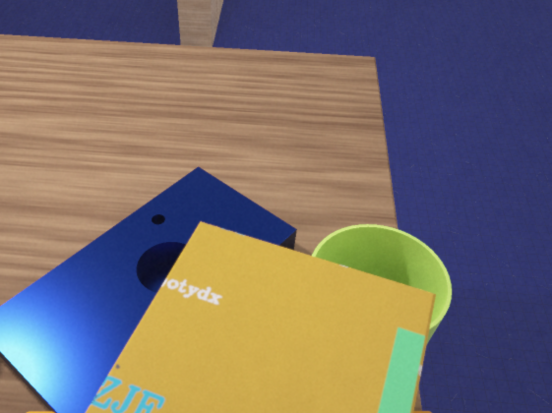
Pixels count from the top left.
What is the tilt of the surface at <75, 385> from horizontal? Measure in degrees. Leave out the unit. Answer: 0
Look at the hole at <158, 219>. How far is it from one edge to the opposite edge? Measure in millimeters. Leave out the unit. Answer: 10
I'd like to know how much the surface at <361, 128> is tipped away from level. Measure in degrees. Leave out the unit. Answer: 0
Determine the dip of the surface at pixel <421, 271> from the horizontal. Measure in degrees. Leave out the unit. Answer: 89
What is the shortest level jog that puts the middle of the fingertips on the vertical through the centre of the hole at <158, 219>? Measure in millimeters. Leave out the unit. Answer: 212
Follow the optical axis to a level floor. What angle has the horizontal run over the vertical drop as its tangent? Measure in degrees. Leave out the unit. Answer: 44
